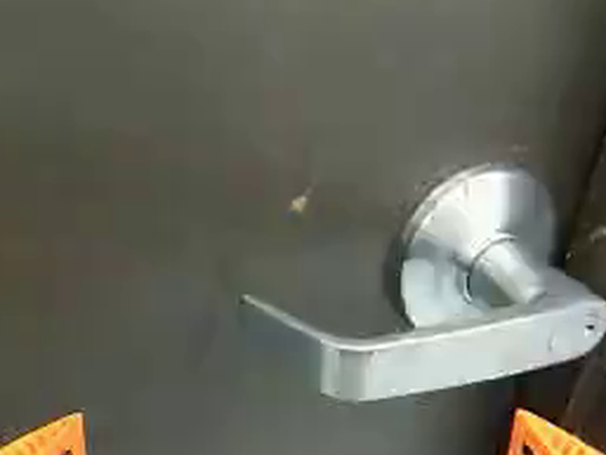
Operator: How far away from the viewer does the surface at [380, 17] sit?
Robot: 8.5 in.
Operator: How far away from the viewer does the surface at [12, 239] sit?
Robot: 7.7 in.
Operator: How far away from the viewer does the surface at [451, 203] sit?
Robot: 9.8 in.
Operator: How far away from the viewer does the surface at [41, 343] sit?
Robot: 8.3 in.
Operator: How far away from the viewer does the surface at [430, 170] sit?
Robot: 9.8 in.
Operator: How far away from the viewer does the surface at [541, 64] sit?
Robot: 9.9 in.
